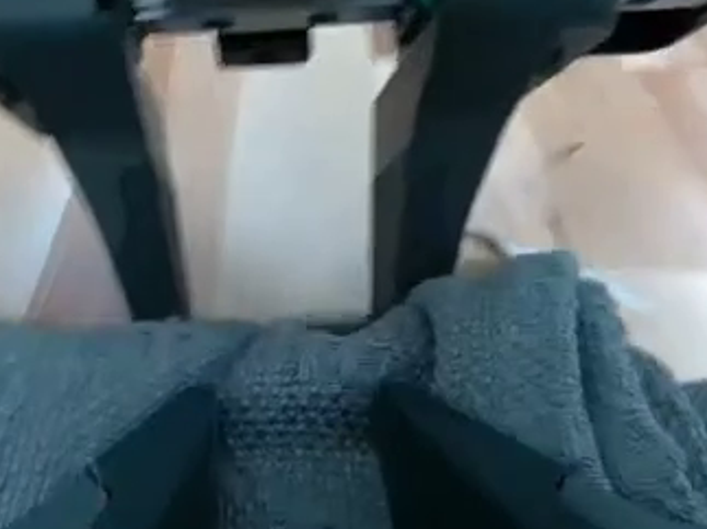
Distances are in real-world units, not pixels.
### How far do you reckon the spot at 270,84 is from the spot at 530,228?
4.0 inches.

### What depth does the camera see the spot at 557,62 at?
5.2 inches.

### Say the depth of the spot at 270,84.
9.7 inches.

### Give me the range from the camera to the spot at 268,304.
6.7 inches.

